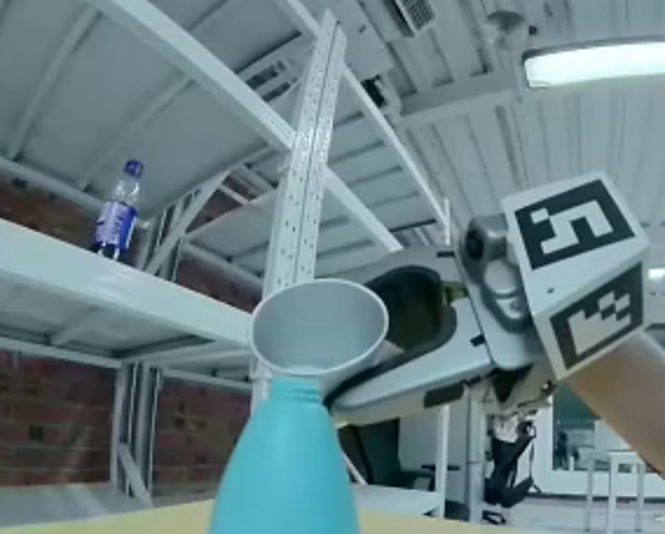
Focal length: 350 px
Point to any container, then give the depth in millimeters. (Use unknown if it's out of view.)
(279, 502), 119 millimetres
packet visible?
no
